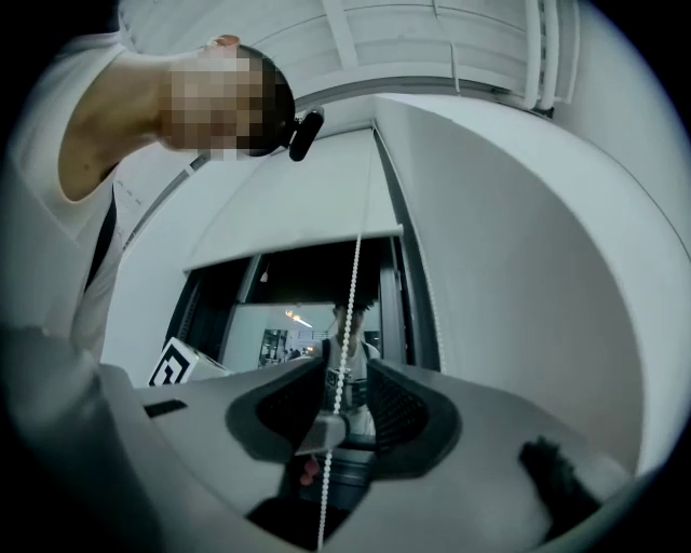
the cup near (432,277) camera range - Not in this picture
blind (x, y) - (290,199)
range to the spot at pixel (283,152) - 917mm
